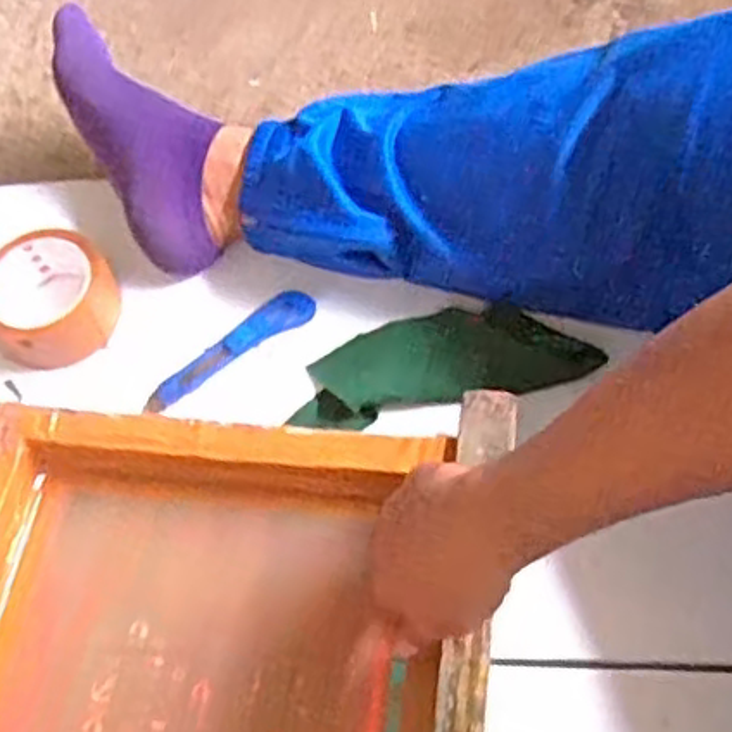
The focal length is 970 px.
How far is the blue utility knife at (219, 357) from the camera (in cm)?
74.0
